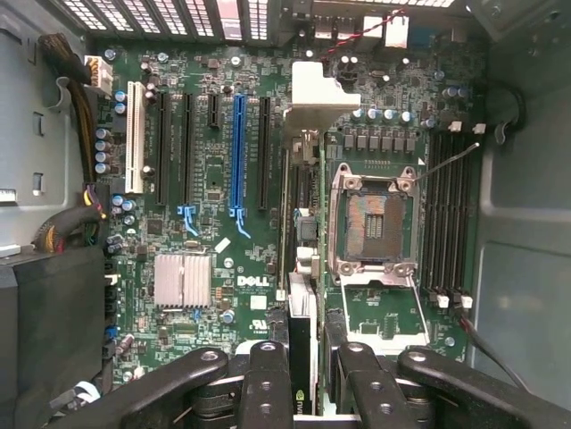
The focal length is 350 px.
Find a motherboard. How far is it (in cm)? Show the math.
Pixel: (228, 214)
Endpoints: (111, 213), (475, 213)
Size in the image = 475 − 111 = 364 px
Physical size ≈ 30.3 cm
Distance = focal length × physical size / size in the image = 350 × 30.3 / 364 = 29.1 cm
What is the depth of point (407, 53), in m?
0.29
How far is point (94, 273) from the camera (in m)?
0.25
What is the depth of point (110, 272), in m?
0.28
